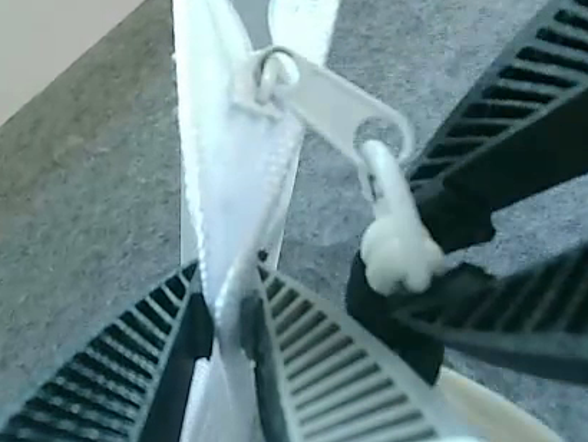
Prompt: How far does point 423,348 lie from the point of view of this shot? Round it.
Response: about 11 centimeters

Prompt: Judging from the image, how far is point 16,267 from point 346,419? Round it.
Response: about 32 centimeters

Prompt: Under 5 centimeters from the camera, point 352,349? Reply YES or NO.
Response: NO

